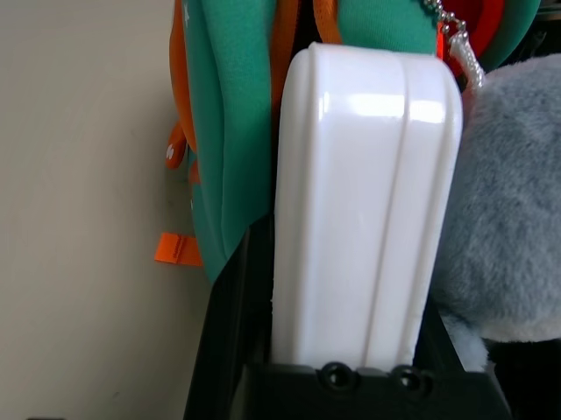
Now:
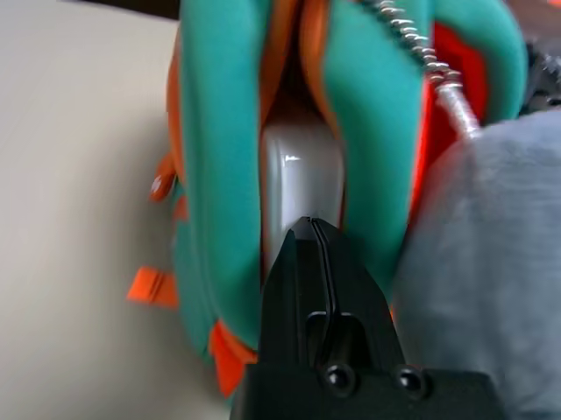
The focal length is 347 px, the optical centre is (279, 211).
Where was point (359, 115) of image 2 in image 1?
hidden
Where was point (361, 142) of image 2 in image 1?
hidden
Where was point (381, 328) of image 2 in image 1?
on the gripper
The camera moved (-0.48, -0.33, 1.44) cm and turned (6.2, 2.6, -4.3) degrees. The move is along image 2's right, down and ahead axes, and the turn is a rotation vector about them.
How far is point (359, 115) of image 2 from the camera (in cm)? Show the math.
Match in image 1: hidden, so can't triangulate
Estimated depth ~ 11.7 cm
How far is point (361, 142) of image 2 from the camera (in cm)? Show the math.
Match in image 1: hidden, so can't triangulate
Estimated depth ~ 11.4 cm
